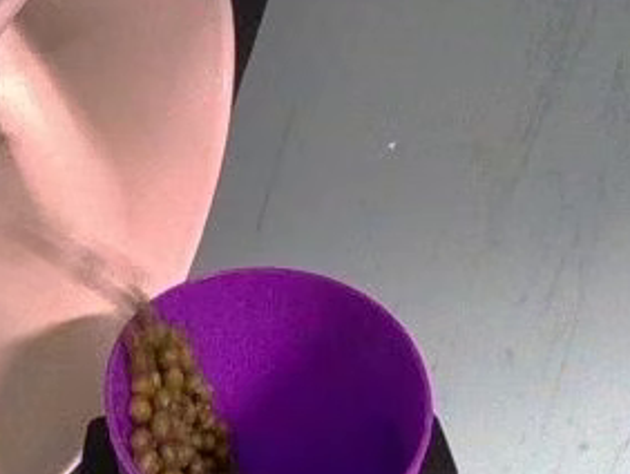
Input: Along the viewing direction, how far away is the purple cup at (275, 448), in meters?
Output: Maybe 0.176 meters.
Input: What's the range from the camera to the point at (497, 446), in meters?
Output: Estimated at 0.732 meters.
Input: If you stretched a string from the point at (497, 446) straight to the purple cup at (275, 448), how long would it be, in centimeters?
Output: Looks like 58.7 centimeters.
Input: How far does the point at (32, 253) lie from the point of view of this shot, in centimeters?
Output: Somewhere near 23.8 centimeters.
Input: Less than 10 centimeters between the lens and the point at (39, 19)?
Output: nope
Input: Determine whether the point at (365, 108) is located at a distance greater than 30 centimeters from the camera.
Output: yep
